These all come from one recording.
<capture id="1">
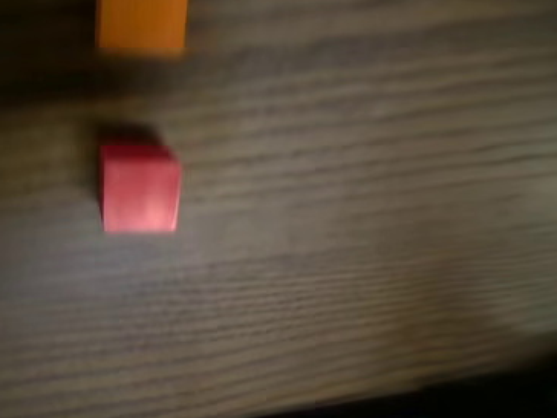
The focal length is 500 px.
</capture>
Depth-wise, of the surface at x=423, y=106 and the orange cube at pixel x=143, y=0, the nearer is the orange cube at pixel x=143, y=0.
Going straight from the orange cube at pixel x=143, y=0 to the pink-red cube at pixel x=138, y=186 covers 0.056 m.
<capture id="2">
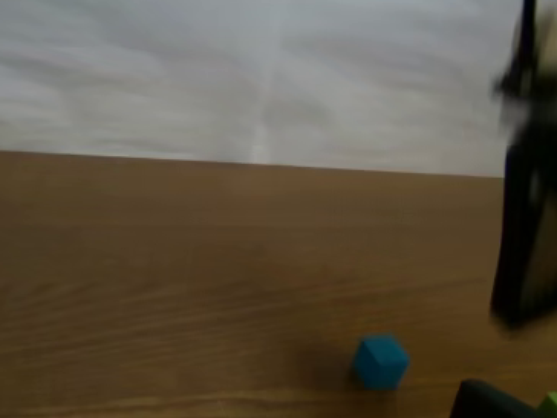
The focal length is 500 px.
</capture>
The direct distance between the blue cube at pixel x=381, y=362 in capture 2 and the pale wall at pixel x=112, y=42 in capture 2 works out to 0.440 m.
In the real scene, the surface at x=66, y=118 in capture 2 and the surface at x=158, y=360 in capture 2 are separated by 0.363 m, point to point.
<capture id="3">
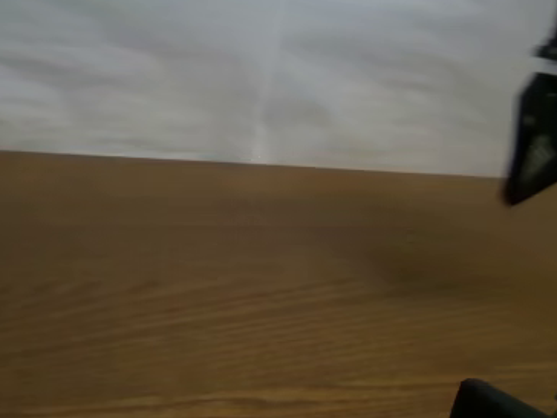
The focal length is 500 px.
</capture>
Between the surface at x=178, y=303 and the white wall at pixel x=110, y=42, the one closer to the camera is the surface at x=178, y=303.
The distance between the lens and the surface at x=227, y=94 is 0.633 m.
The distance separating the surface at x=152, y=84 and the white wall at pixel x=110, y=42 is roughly 0.069 m.
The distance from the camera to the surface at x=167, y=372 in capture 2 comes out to 0.330 m.
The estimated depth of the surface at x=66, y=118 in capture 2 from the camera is 0.574 m.
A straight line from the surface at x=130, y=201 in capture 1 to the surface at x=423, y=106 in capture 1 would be 0.136 m long.
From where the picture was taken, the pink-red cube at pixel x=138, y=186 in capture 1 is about 0.160 m away.
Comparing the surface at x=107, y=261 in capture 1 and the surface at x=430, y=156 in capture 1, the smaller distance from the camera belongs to the surface at x=107, y=261 in capture 1.
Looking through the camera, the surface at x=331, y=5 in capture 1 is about 0.194 m away.
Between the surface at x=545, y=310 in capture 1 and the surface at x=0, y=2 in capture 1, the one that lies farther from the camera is the surface at x=545, y=310 in capture 1.
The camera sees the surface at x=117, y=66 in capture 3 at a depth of 0.566 m.
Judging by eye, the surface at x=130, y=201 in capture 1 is 0.161 m from the camera.
